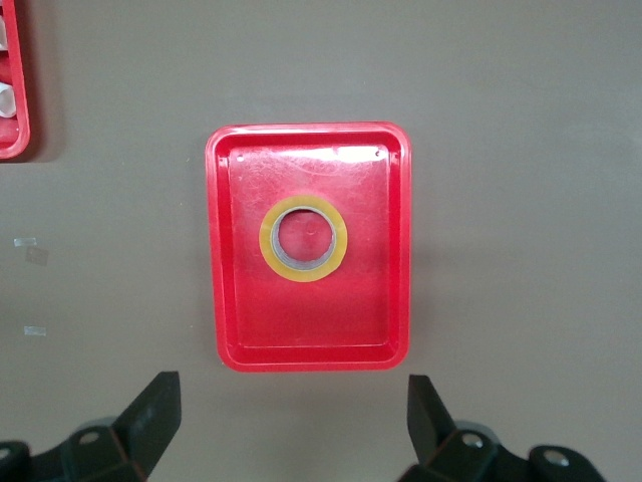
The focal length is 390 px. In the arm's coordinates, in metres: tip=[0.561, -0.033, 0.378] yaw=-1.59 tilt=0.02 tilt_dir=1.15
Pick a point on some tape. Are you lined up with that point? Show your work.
Tape: pixel (295, 270)
Going straight down, the gripper lands at: (317, 255)
Gap right in the image ≈ -0.027 m
Gap up in the image ≈ -0.012 m
Image right, in the arm's axes = (cos(yaw), sin(yaw)) = (cos(-1.59), sin(-1.59)) = (-0.019, -1.000)
Image up, in the arm's axes = (-sin(yaw), cos(yaw)) = (1.000, -0.019)
Move = gap right * image right + gap up * image up = -0.027 * (-0.019, -1.000) + (-0.012) * (1.000, -0.019) = (-0.011, 0.027) m
Target = tip + move = (0.561, -0.033) + (-0.011, 0.027) = (0.550, -0.006) m
Length of the move = sqrt((-0.011)^2 + 0.027^2) = 0.029 m
Lined up (within 0.02 m)? 0.029 >= 0.02, so no
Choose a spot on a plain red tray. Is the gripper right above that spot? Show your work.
Plain red tray: pixel (344, 320)
Going straight down, the gripper lands at: (317, 255)
Gap right in the image ≈ 0.038 m
Gap up in the image ≈ -0.095 m
Image right, in the arm's axes = (cos(yaw), sin(yaw)) = (cos(-1.59), sin(-1.59)) = (-0.019, -1.000)
Image up, in the arm's axes = (-sin(yaw), cos(yaw)) = (1.000, -0.019)
Move = gap right * image right + gap up * image up = 0.038 * (-0.019, -1.000) + (-0.095) * (1.000, -0.019) = (-0.096, -0.036) m
Target = tip + move = (0.561, -0.033) + (-0.096, -0.036) = (0.465, -0.069) m
Length of the move = sqrt((-0.096)^2 + (-0.036)^2) = 0.103 m
Lined up (within 0.02 m)? 0.103 >= 0.02, so no
